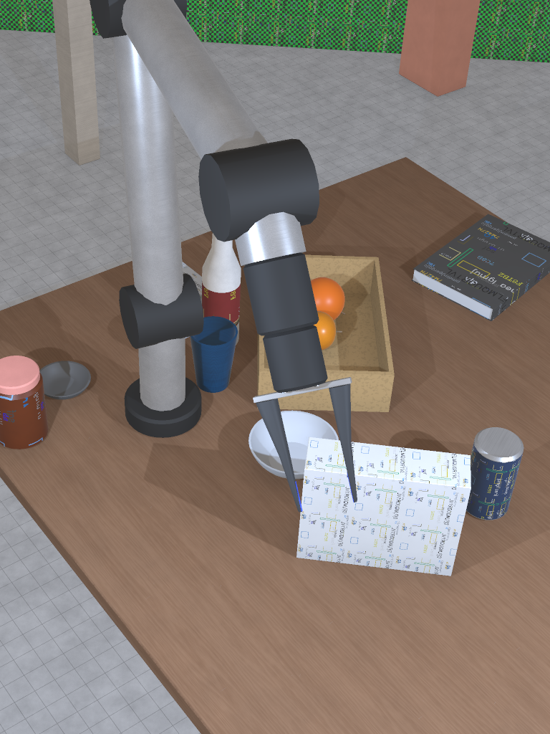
Q1. nearer the camera? the jar @ (21, 403) or the book @ (486, 267)
A1. the jar

Q2. What depth would a depth sensor at the camera report for the can @ (493, 472)?
A2. 1.53 metres

Q3. Please report the distance between the lens and the bowl @ (64, 379).
A3. 1.77 metres

Q4. Out of point (371, 307) and point (95, 5), which one is the farther away?
A4. point (371, 307)

Q5. Which is closest to the camera between point (190, 206) and point (312, 62)?
A5. point (190, 206)

Q6. Roughly how far is the bowl @ (64, 379) from the can @ (493, 472) in the actual scene?
A6. 0.67 metres

Q7. In this picture, how far from the camera is point (467, 657)?
A7. 1.42 metres

Q8. What's the 3D distance point (95, 5) to point (405, 511)?
A8. 0.72 metres

